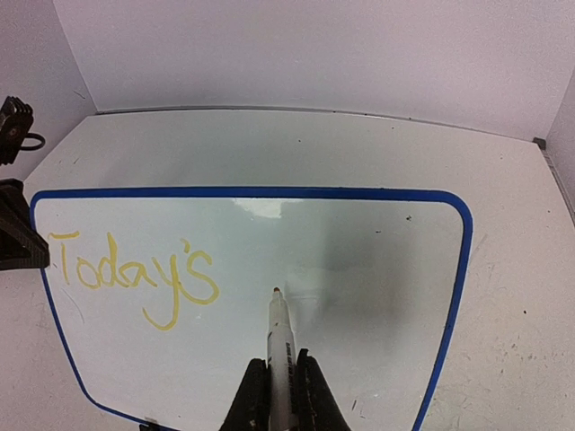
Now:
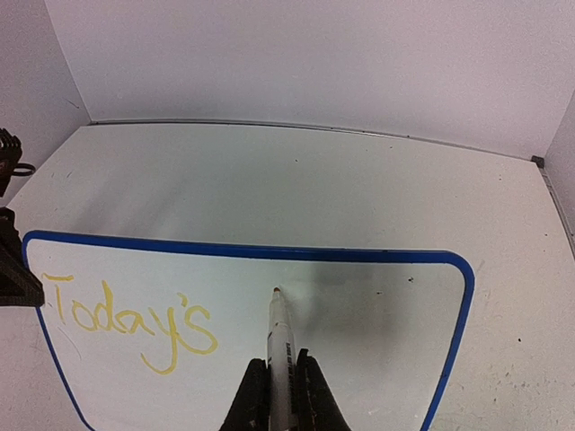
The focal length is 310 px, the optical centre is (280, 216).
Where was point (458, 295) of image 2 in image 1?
[457, 236]
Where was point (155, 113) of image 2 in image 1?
[161, 101]
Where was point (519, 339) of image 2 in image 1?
[525, 311]
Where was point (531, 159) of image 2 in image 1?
[532, 140]
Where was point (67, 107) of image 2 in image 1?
[74, 98]
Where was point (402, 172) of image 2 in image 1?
[404, 151]
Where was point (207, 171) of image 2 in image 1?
[212, 153]
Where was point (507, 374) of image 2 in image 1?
[513, 346]
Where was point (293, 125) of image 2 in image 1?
[296, 109]
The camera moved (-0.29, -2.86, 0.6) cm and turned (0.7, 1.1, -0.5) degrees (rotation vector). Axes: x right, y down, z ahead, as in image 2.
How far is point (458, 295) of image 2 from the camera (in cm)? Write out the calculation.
Same point in image 1: (457, 236)
Lens distortion: too large to triangulate
Depth ≈ 14.8 cm
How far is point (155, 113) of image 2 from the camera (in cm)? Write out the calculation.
Same point in image 1: (161, 101)
Lens distortion: too large to triangulate
Depth ≈ 70.4 cm
